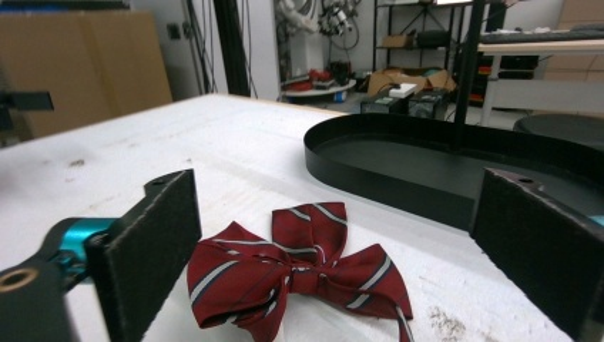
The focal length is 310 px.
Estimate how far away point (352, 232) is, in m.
0.24
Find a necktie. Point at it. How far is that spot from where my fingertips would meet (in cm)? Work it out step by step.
Where the fingertips would meet: pixel (326, 188), depth ≈ 11.2 cm
Necktie: pixel (245, 271), depth ≈ 16.7 cm
Forward = object depth - fingertip depth = 16.7 - 11.2 = 5.5 cm
Right of the fingertips ≈ -3.9 cm
Down from the fingertips ≈ 4.8 cm
Straight-line distance = sqrt(forward^2 + right^2 + down^2) = sqrt(5.5^2 + (-3.9)^2 + 4.8^2) = 8.3 cm
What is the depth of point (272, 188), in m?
0.31
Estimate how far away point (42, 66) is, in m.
1.48
